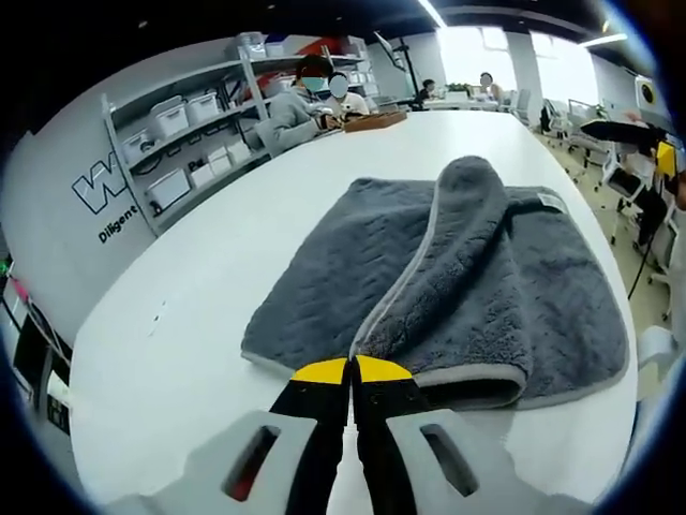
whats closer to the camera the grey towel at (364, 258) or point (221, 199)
the grey towel at (364, 258)

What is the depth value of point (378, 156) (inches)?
22.6 inches

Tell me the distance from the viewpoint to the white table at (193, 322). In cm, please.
24.4 centimetres

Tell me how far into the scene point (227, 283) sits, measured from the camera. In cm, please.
29.1 centimetres

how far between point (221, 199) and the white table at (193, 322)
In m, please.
0.632 metres

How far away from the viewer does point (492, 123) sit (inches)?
29.4 inches

